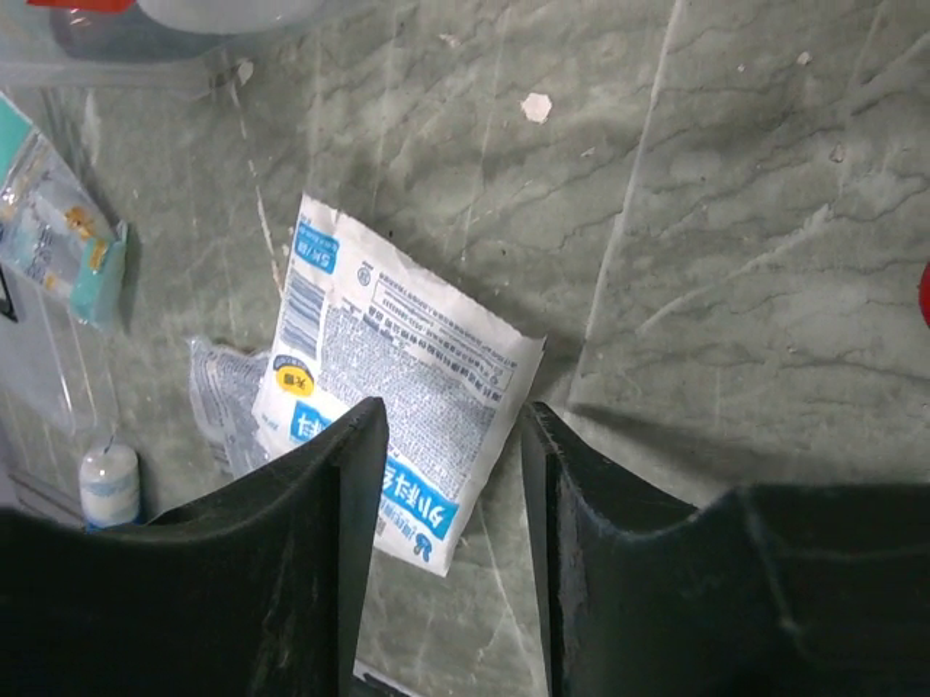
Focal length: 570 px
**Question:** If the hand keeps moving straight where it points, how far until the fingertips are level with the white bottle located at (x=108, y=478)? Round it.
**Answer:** 7 centimetres

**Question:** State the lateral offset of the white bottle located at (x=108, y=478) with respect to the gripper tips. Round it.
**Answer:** left: 22 centimetres

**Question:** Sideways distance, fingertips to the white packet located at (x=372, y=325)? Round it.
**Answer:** left: 3 centimetres

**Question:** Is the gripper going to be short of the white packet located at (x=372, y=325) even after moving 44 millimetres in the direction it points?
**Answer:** no

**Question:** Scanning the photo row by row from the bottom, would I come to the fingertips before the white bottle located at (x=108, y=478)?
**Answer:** no

